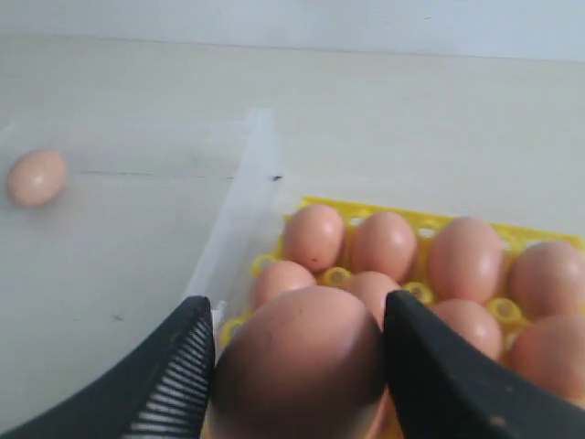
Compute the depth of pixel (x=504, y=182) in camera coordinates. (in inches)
15.1
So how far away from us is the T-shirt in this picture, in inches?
No T-shirt in this image
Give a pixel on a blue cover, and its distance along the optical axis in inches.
Not in frame
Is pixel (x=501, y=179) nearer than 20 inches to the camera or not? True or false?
True
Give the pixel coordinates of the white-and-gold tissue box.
No white-and-gold tissue box in this image
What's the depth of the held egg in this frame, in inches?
3.8
